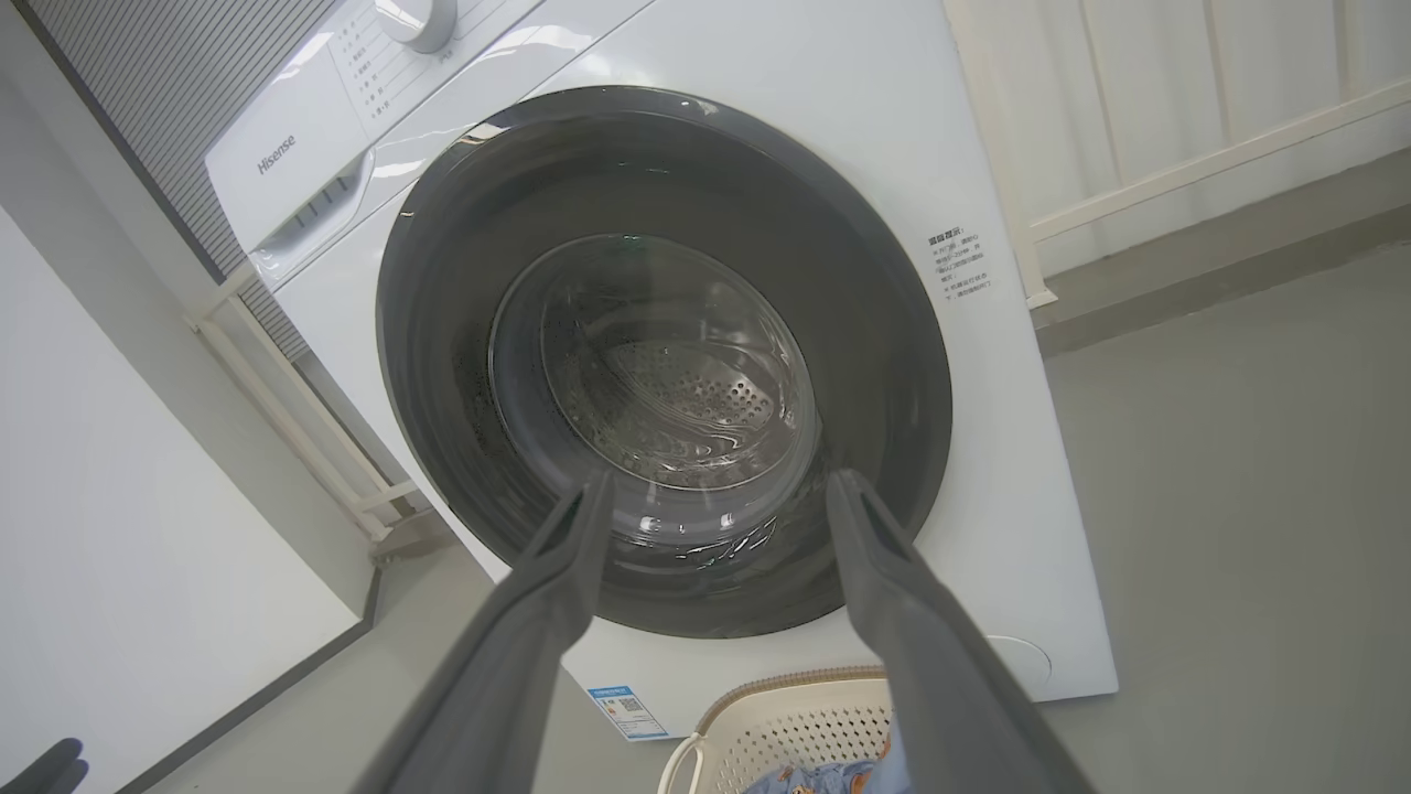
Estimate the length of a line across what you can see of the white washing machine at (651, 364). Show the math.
Real size ≈ 58.9 cm
Endpoints: (378, 432), (1017, 275)
Size in the image = √((1017 - 378)² + (432 - 275)²) = 658 px
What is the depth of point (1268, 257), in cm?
92.5
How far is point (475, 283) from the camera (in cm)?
44.0
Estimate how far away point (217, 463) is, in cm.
133.4
